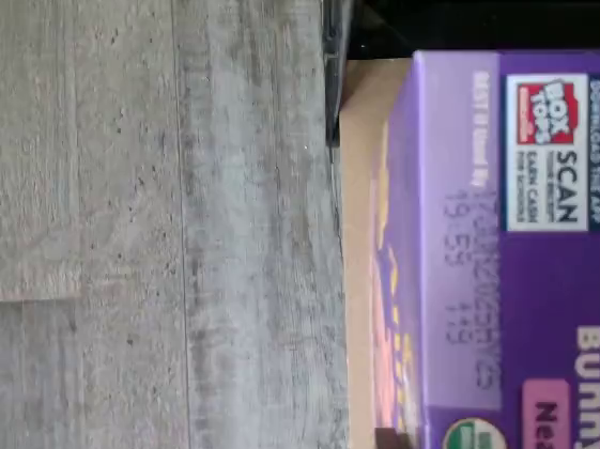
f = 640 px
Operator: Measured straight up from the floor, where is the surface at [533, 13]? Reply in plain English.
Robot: The surface at [533, 13] is 12.8 cm above the floor.
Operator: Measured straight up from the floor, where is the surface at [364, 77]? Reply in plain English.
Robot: The surface at [364, 77] is 7.4 cm above the floor.
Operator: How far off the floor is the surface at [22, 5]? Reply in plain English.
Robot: Measured up from the floor, the surface at [22, 5] is at 0.0 cm.
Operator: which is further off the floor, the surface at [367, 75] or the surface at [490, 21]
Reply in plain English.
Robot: Of the surface at [367, 75] and the surface at [490, 21], the surface at [490, 21] is higher.
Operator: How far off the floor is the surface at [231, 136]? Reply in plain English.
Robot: The surface at [231, 136] is 0.0 cm above the floor.
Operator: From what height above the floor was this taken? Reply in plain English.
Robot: The lens's height over the floor is 37.5 cm.
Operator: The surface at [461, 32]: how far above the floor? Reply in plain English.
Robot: Relative to the floor, the height of the surface at [461, 32] is 12.8 cm.
